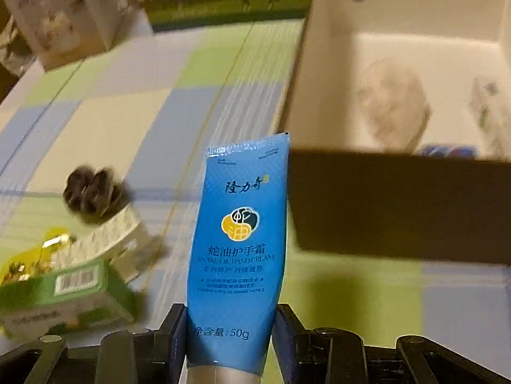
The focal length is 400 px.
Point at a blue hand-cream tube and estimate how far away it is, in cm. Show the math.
Position in the image: (239, 259)
Edges: (188, 272), (281, 284)
Size in the image = sqrt((281 - 188)^2 + (284 - 272)^2) = 94 px
True size ≈ 3.2 cm
Distance from the camera = focal length * true size / size in the image = 400 * 3.2 / 94 = 13.6 cm
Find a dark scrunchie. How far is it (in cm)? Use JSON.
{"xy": [93, 187], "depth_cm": 37.4}
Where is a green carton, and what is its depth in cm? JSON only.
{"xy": [61, 294], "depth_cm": 27.7}
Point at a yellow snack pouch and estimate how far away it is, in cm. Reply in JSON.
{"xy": [34, 259], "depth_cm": 36.6}
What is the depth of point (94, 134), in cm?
48.0
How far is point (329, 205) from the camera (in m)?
0.256
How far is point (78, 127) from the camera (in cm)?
50.0
